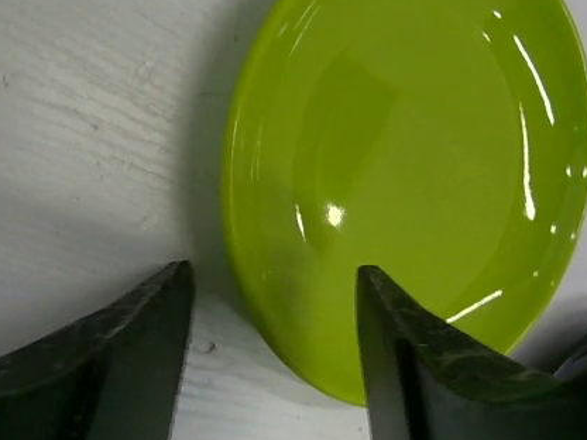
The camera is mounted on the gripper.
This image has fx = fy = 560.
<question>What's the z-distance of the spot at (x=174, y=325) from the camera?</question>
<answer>0.129 meters</answer>
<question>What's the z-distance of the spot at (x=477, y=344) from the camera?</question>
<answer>0.092 meters</answer>
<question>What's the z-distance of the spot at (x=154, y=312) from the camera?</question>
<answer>0.112 meters</answer>
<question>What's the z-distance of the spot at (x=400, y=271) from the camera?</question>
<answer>0.183 meters</answer>
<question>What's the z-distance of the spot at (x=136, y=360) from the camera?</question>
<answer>0.099 meters</answer>
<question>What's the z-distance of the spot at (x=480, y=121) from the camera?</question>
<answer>0.190 meters</answer>
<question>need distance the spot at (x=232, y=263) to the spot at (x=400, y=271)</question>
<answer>0.065 meters</answer>
